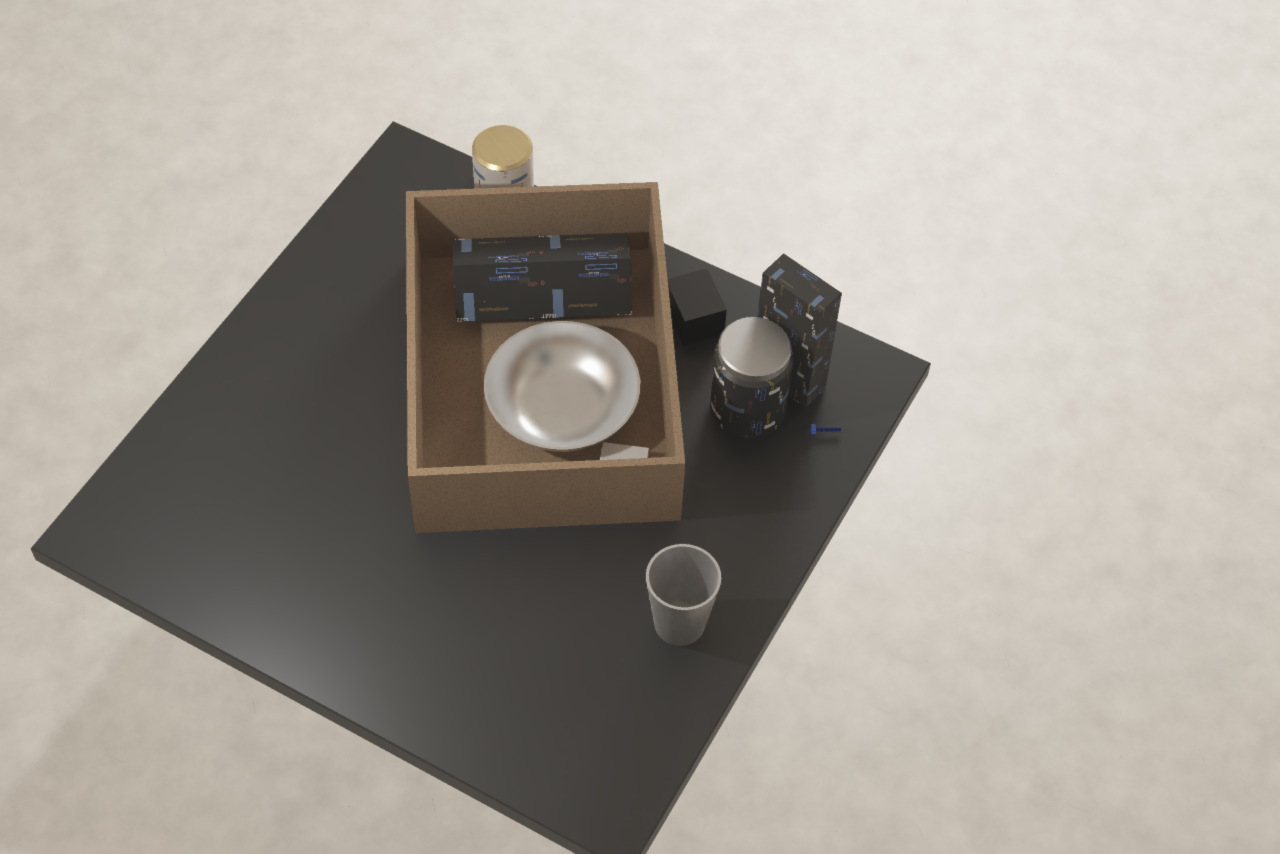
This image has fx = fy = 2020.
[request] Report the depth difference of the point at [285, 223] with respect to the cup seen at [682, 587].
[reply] Approx. 4.7 ft
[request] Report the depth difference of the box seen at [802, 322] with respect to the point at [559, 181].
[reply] Approx. -4.7 ft
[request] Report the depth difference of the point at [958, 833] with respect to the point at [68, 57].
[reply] Approx. -2.7 ft
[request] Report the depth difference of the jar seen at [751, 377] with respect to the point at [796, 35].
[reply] Approx. -5.5 ft
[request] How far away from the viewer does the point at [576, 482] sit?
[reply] Approx. 7.3 ft
